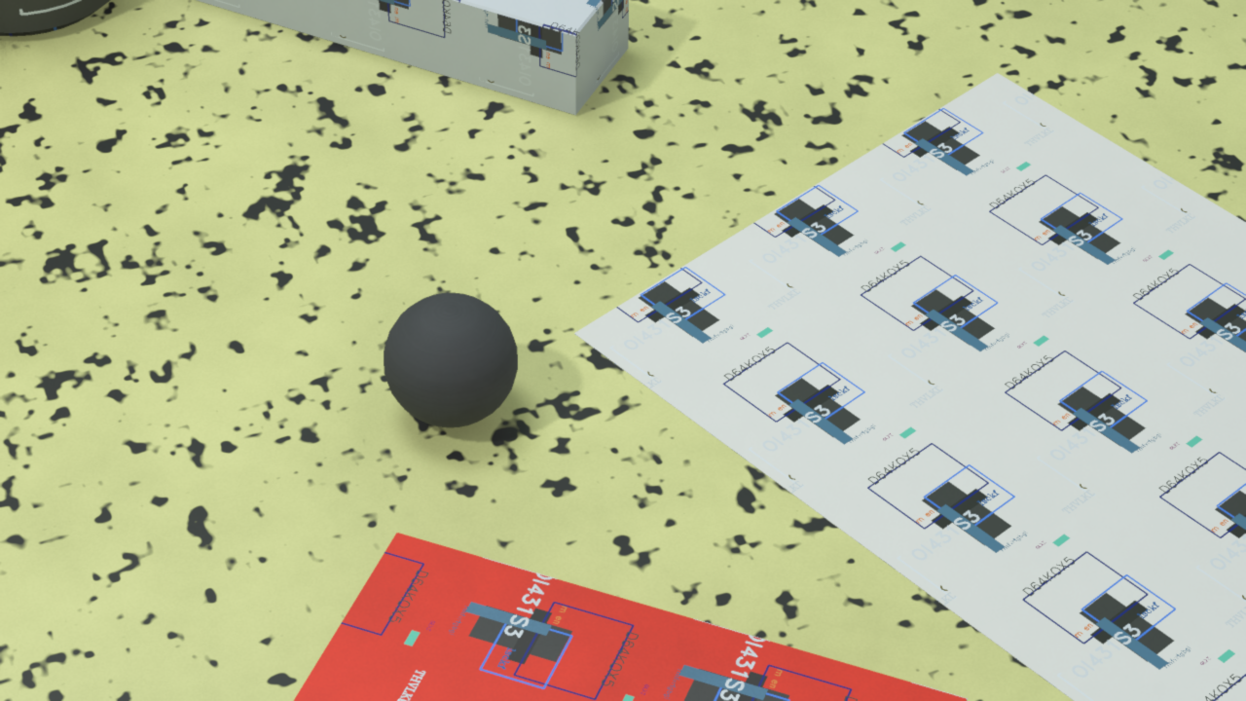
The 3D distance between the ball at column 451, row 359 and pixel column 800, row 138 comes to 199 millimeters.
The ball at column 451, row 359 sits 948 millimeters from the camera.
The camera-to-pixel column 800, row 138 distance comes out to 1089 millimeters.
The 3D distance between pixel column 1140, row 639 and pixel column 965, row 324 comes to 146 millimeters.
